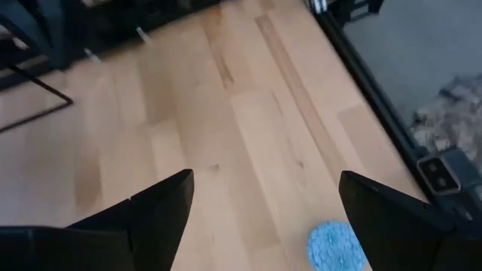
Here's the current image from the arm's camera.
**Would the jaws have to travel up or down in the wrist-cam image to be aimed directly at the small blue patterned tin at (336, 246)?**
down

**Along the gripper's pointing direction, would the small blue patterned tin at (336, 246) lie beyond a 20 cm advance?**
no

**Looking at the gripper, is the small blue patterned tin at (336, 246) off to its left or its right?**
right

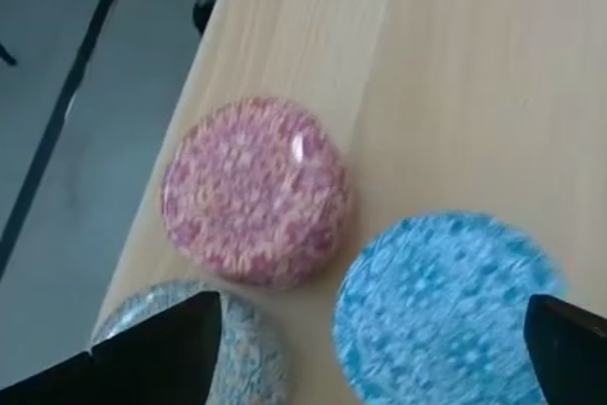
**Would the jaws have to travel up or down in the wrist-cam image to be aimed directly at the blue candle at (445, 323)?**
down

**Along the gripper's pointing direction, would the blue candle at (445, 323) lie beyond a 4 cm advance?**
no

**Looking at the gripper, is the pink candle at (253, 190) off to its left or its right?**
left

